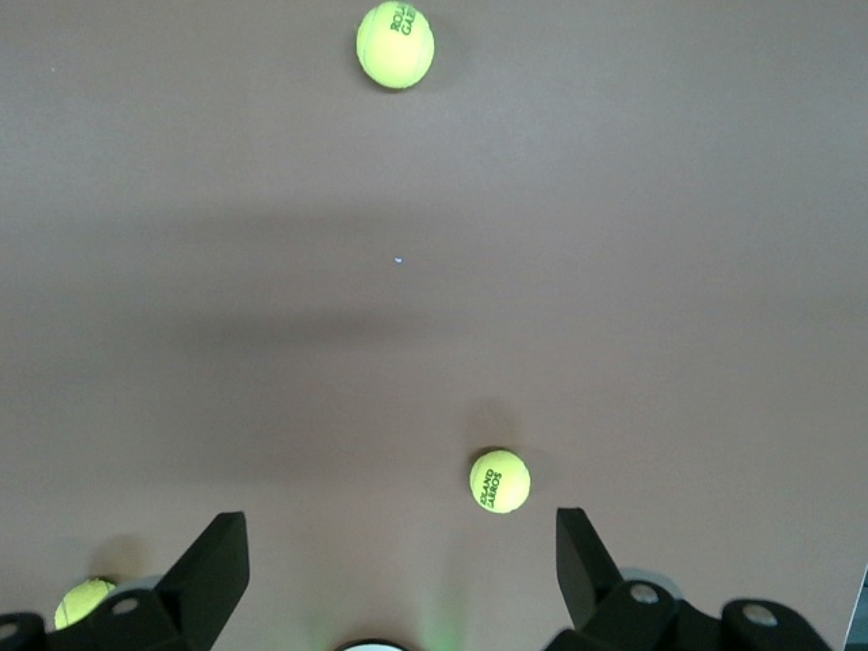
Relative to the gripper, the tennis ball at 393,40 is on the left.
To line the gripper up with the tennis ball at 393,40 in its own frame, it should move 0.023 m left and 0.268 m up.
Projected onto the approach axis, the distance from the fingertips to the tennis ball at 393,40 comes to 0.309 m.
